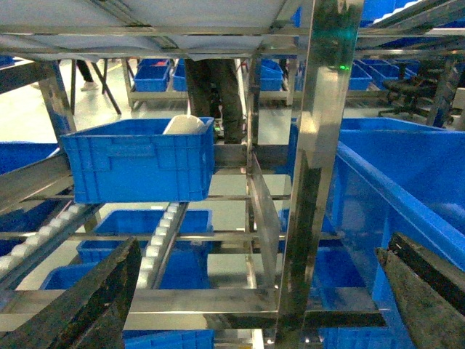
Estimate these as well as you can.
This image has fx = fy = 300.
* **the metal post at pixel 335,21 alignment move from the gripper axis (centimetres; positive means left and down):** [-6.4, -6.2]
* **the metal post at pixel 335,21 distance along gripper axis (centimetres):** 17.7
